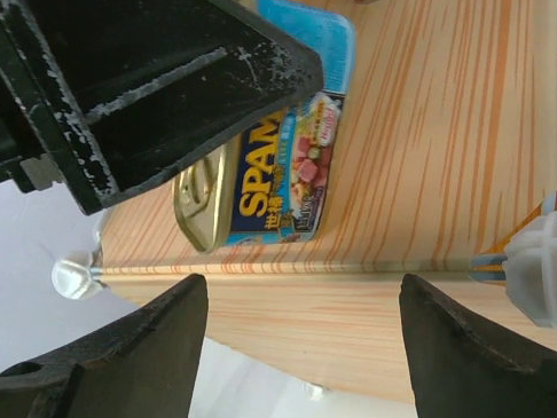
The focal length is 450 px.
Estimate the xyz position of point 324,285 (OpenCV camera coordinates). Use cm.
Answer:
(2.1, 3.5, 19.9)

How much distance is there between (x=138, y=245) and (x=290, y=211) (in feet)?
0.51

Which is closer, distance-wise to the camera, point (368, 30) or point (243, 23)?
point (243, 23)

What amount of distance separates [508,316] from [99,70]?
0.521 feet

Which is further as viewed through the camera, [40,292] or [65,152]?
[40,292]

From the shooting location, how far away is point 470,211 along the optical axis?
15.8 centimetres

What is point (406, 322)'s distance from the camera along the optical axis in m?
0.14

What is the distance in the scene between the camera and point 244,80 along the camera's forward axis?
135mm

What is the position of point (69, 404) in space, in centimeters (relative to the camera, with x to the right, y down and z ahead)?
(-2.9, 2.7, 6.2)

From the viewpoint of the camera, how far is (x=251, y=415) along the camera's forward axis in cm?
55.9

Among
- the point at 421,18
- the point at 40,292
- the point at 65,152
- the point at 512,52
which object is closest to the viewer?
the point at 65,152

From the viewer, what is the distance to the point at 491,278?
5.59 inches

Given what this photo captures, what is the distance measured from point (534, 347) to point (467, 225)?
78mm

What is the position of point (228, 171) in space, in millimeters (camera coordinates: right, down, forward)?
(-18, -14, 169)

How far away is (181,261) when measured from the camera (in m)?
0.25

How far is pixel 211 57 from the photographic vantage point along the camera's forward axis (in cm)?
12.8

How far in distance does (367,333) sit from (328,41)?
158 mm

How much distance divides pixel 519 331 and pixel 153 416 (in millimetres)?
148

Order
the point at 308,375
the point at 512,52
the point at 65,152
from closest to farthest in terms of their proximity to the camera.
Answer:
the point at 65,152
the point at 512,52
the point at 308,375

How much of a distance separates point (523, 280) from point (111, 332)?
0.361 feet

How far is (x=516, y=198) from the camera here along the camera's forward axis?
14.9 centimetres

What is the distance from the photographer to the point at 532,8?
0.19 metres

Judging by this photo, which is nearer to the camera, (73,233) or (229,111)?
(229,111)
